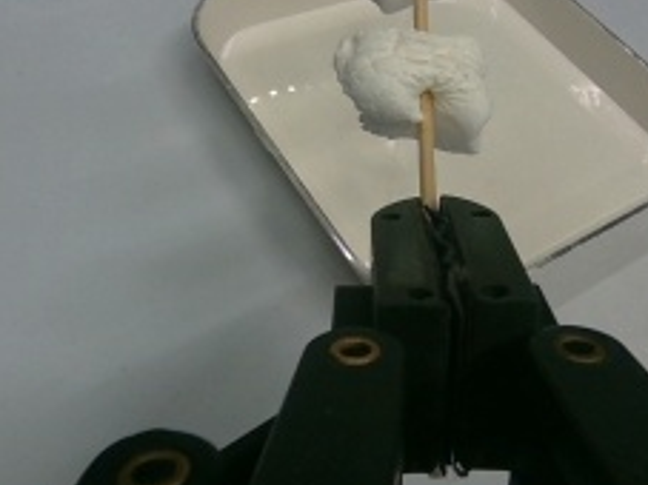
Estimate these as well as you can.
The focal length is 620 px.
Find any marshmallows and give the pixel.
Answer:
(412, 87)
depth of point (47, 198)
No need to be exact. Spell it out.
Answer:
Nineteen centimetres
